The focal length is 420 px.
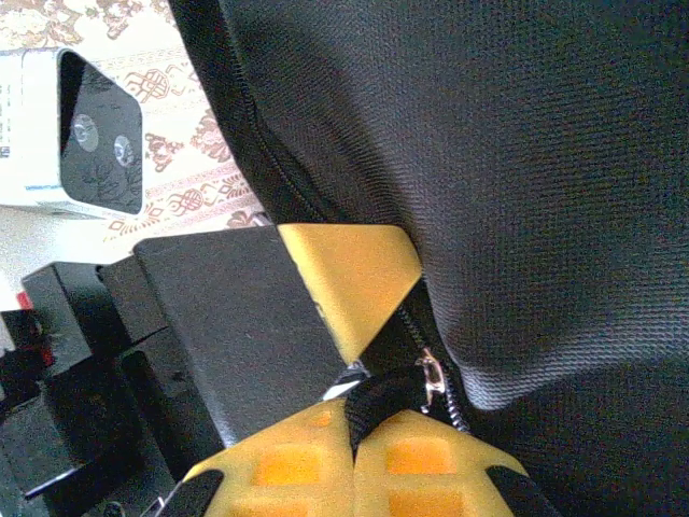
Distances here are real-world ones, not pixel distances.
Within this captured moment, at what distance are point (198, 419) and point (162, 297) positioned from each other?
0.031m

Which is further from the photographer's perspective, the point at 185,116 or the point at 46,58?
the point at 185,116

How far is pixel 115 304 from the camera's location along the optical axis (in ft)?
0.318

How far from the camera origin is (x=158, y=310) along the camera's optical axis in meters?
0.094

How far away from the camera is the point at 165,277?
92 mm

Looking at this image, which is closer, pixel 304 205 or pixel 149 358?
pixel 149 358

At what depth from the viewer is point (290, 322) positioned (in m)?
0.094

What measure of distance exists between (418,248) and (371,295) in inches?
0.78

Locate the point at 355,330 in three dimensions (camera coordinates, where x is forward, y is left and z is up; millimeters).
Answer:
(91, -2, -16)

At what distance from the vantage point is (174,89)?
0.457 meters

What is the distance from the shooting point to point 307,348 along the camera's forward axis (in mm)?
93

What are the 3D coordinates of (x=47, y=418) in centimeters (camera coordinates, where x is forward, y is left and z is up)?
(8.2, 5.9, -3.2)

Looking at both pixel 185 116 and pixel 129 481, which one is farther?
pixel 185 116

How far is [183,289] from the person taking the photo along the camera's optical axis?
0.302 feet

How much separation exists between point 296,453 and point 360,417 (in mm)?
12

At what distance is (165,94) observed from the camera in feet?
1.486

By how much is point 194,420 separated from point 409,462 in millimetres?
55
